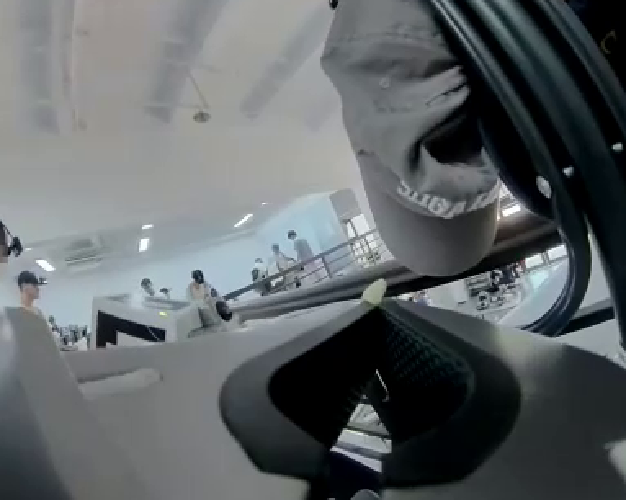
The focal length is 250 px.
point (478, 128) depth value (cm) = 10
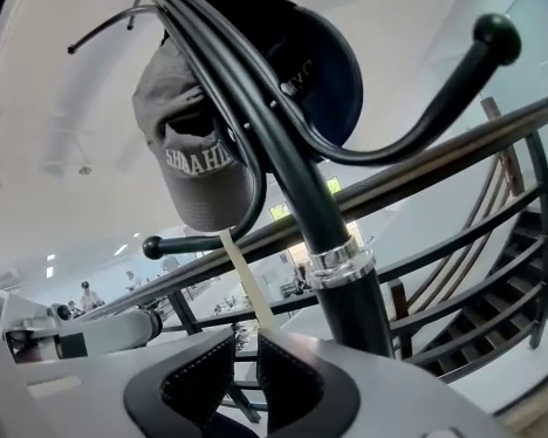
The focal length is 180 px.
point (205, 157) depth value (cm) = 16
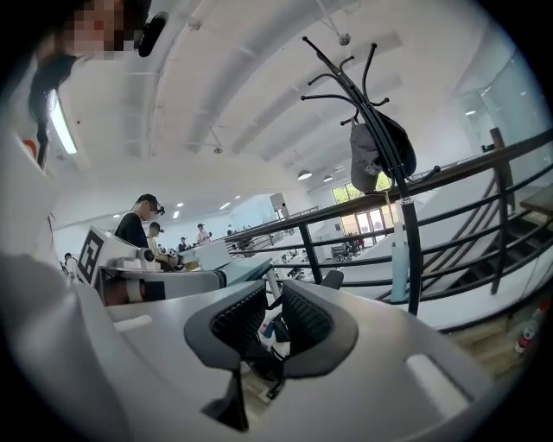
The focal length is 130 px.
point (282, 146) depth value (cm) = 431
